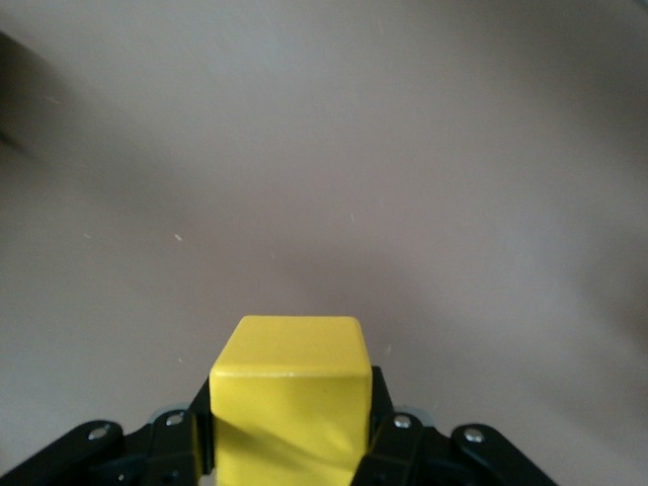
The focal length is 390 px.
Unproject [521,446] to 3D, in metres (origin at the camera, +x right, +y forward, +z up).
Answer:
(0.236, 0.469, -0.244)

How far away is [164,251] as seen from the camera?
0.432m

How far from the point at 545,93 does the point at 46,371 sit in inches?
25.10

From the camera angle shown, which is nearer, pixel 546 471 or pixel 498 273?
pixel 498 273

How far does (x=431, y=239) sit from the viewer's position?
421mm

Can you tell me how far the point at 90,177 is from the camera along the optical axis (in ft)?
1.370

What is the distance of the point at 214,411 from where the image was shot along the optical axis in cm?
12.0

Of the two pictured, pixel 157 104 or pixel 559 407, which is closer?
pixel 157 104

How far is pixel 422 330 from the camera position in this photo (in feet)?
1.452

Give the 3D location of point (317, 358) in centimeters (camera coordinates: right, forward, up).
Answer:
(-0.3, 12.6, -3.7)

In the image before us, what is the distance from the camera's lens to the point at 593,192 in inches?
15.98

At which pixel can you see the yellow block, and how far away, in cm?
(289, 400), 11.9 cm

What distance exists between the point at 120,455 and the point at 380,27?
1.310 ft

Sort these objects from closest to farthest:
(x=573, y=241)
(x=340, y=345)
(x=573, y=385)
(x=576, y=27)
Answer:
(x=340, y=345)
(x=576, y=27)
(x=573, y=241)
(x=573, y=385)

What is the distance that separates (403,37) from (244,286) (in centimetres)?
30.5

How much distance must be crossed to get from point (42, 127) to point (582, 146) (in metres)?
0.562

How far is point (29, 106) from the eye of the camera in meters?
0.404

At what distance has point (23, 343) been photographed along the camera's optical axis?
460 mm
